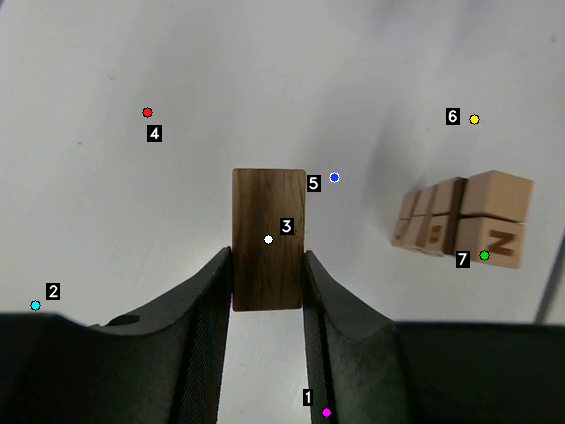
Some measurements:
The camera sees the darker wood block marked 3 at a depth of 139 mm.
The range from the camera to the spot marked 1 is 78 mm.
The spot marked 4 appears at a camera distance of 385 mm.
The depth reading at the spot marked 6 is 402 mm.
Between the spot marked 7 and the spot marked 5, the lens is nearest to the spot marked 7.
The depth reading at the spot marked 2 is 368 mm.
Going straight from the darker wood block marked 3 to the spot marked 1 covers 72 mm.
